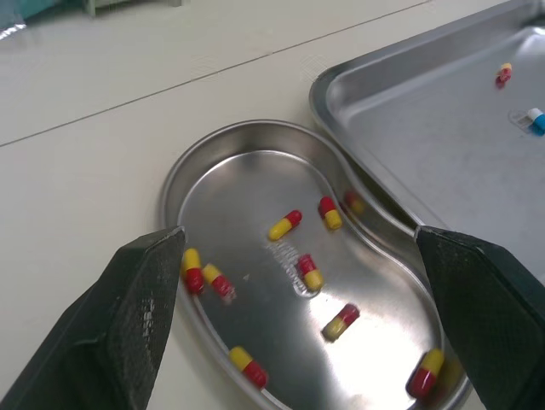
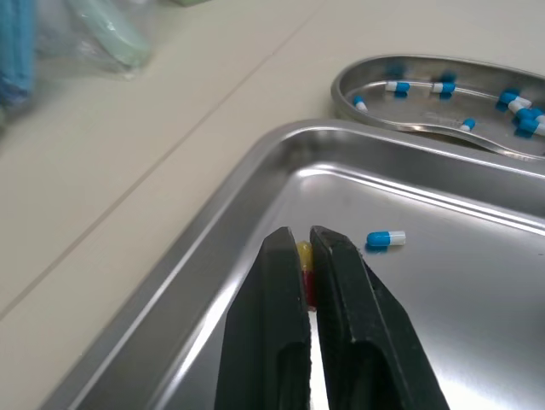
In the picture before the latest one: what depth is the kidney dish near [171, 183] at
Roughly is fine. Approx. 7in.
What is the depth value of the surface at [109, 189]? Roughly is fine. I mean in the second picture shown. Approx. 8in.
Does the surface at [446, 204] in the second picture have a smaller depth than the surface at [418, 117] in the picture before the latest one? Yes.
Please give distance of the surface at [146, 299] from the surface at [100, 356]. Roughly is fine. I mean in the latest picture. Approx. 1in.
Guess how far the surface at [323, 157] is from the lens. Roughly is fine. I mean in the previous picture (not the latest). Approx. 8in.
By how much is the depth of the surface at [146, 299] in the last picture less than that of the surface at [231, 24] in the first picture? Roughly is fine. 8in.
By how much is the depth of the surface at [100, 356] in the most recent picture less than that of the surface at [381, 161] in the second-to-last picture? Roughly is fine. 4in.
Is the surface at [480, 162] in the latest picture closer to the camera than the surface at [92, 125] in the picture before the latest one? Yes.
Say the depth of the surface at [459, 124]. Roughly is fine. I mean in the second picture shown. Approx. 10in.
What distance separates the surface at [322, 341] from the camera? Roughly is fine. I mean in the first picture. Approx. 6in.
